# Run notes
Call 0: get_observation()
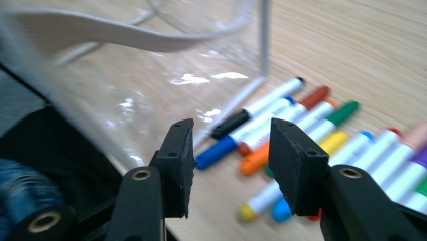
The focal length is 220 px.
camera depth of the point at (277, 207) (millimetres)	186
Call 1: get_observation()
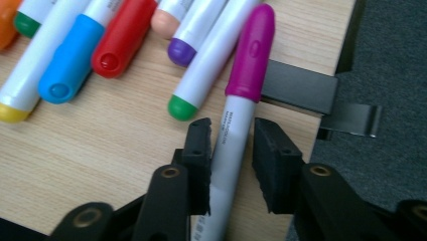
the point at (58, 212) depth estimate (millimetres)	116
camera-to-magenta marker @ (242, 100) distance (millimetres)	87
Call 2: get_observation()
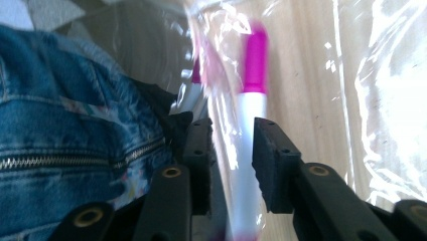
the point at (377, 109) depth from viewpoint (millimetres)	162
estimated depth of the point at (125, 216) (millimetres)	61
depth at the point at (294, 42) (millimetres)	169
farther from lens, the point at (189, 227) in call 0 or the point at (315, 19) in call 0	point at (315, 19) in call 0
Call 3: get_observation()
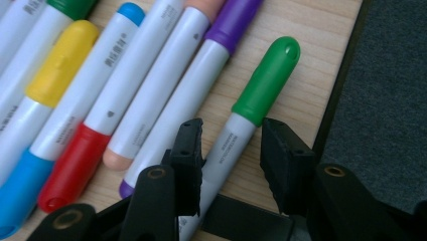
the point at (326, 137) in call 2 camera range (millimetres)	172
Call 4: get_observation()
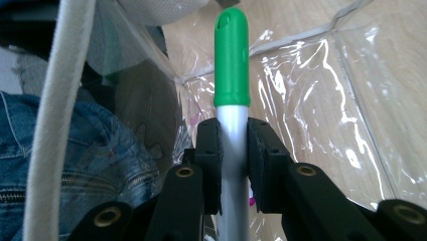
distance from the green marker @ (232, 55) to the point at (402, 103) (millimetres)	248
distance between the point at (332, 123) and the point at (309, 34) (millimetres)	111
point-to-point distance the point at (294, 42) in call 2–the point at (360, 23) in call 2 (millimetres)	46
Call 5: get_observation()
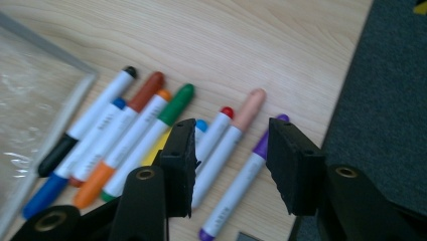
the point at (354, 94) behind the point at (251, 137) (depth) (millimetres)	677
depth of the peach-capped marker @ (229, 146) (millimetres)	202
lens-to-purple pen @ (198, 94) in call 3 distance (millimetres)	109
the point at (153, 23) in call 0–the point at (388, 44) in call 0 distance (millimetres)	363
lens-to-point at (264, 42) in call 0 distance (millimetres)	241
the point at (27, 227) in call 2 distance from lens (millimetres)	161
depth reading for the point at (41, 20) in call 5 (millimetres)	256
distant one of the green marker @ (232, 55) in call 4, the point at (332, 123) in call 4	point at (332, 123) in call 4
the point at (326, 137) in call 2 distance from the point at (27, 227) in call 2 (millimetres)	236
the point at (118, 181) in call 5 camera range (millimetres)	199
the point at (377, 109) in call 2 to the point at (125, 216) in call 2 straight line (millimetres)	182
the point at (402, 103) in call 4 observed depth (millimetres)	246
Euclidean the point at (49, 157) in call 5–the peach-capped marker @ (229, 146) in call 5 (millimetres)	169
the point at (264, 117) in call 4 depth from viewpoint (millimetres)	265
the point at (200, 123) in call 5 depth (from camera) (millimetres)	210
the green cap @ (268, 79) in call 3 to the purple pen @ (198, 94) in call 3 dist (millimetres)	34
